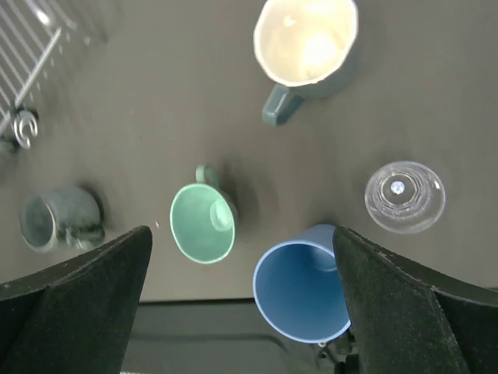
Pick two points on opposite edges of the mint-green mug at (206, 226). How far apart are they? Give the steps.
Real span ≈ 9.6 cm
Edges: (184, 187), (224, 257)
Apparent span = √((224 − 184)² + (257 − 187)²) = 81 px
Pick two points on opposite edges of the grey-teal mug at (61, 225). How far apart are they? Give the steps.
Real span ≈ 8.4 cm
Edges: (59, 188), (63, 246)
Apparent span = √((63 − 59)² + (246 − 188)²) = 58 px
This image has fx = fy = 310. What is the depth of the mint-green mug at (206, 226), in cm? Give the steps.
Distance from the camera = focal length × real span / apparent span = 310 × 9.6 / 81 = 36.7 cm
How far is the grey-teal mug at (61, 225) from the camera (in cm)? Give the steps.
Distance from the camera = focal length × real span / apparent span = 310 × 8.4 / 58 = 44.9 cm
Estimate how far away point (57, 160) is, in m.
0.53
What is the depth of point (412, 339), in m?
0.08
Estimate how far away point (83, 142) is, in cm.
49.8
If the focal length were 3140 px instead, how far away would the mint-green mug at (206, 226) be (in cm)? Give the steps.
Distance from the camera = focal length × real span / apparent span = 3140 × 9.6 / 81 = 372.1 cm
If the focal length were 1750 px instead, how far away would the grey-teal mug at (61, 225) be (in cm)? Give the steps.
Distance from the camera = focal length × real span / apparent span = 1750 × 8.4 / 58 = 253.4 cm
